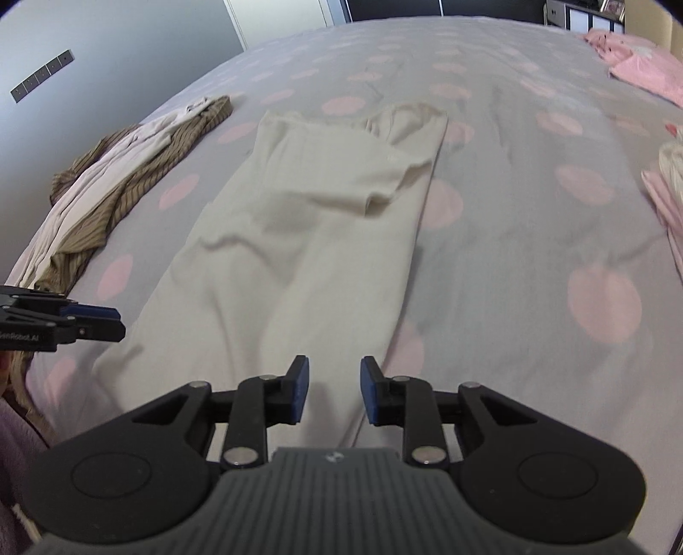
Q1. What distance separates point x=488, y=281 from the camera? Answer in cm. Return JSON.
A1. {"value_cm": 21.2}

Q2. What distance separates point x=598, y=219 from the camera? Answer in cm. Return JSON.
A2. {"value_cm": 21.4}

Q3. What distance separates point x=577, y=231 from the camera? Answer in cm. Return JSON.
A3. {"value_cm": 21.4}

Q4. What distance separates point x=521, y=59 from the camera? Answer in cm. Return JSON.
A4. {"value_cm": 49.5}

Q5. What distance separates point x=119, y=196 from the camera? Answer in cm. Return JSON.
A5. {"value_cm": 41.7}

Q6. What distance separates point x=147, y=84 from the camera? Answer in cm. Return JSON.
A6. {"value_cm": 147.2}

